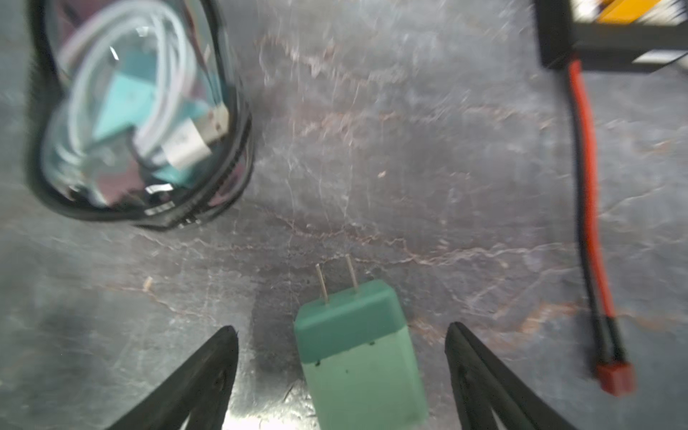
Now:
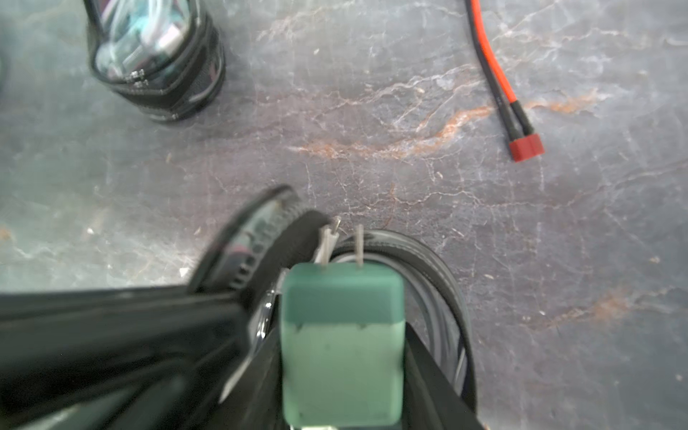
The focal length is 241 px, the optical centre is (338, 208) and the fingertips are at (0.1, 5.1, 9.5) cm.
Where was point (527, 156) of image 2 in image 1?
[620, 391]
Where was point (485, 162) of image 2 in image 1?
[565, 375]
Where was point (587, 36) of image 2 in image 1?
[679, 241]
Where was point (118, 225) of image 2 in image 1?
[49, 380]
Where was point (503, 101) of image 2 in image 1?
[599, 313]
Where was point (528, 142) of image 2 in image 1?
[622, 376]
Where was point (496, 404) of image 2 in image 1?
out of view
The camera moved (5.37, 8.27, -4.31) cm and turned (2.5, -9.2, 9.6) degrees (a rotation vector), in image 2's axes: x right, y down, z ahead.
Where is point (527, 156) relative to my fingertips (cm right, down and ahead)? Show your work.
In image 1: (620, 391)
Lens distortion: small
Without the rotation = (620, 391) rotated by (-2.5, 9.2, -9.6) degrees = (789, 391)
Disparity in x = 789 - 527 = 262 px
Pixels from centre = 789 - 338 = 451 px
Depth = (focal length * move right - pixels from centre * move ahead) / disparity = (241 * 5.37 - 451 * (-4.31)) / 262 = (1294.17 - (-1943.81)) / 262 = 3237.98 / 262 = 12.4 cm
Right of the camera: about 9.8 cm
Down from the camera: about -2.5 cm
From the fingertips = (right, down, depth) - fingertips = (9.8, -2.5, 12.4) - (0.1, 5.1, 9.5) = (9.7, -7.6, 2.9) cm
Between the fingers? no
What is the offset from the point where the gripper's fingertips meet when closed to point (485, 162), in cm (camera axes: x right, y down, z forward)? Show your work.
In image 1: (565, 375)
Lens distortion: small
Without the rotation = (565, 375) rotated by (-2.5, 9.2, -9.6) degrees = (697, 374)
Disparity in x = 697 - 485 = 212 px
Pixels from centre = 697 - 338 = 359 px
Depth = (focal length * move right - pixels from centre * move ahead) / disparity = (241 * 5.37 - 359 * (-4.31)) / 212 = (1294.17 - (-1547.29)) / 212 = 2841.46 / 212 = 13.4 cm
Right of the camera: about 8.2 cm
Down from the camera: about -2.4 cm
From the fingertips = (right, down, depth) - fingertips = (8.2, -2.4, 13.4) - (0.1, 5.1, 9.5) = (8.1, -7.5, 3.9) cm
Between the fingers? no
